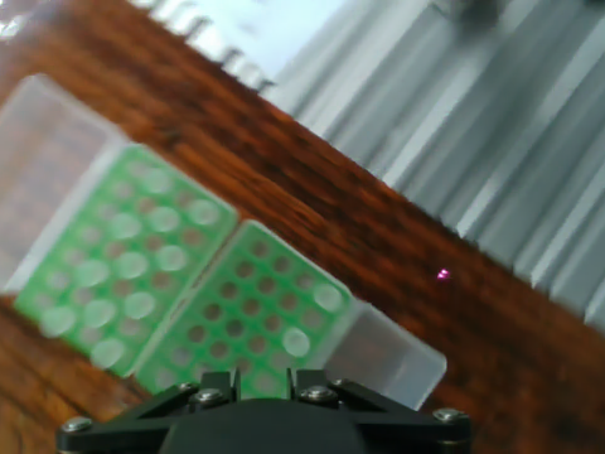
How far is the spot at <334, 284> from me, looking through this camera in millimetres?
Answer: 364
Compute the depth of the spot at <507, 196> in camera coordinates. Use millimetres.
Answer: 523
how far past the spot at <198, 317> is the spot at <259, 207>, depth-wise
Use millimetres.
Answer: 142
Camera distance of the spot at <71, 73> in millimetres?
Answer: 480
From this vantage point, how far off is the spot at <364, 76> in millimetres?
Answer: 511
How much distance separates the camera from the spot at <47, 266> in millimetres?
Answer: 344
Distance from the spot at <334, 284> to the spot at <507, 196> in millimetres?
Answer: 237
